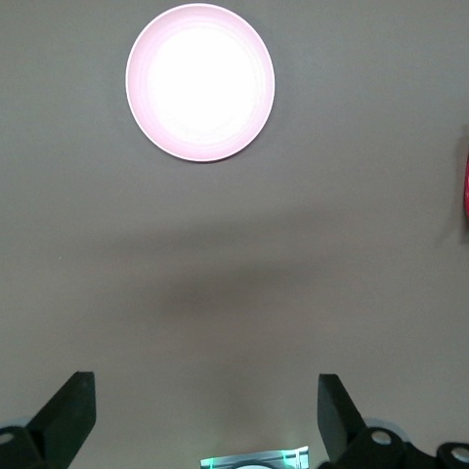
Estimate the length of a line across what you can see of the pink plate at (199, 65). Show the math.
Real size ≈ 19.7 cm
Edge pixels: (126, 83), (274, 83)
Apparent size = 274 - 126 = 148 px
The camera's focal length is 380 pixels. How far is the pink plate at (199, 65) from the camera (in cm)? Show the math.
Distance = focal length · real size / apparent size = 380 · 19.7 / 148 = 50.6 cm
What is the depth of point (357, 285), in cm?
60.1
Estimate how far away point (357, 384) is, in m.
0.643
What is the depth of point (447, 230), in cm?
58.7
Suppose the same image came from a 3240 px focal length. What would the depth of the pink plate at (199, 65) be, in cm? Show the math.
Distance = focal length · real size / apparent size = 3240 · 19.7 / 148 = 431.3 cm
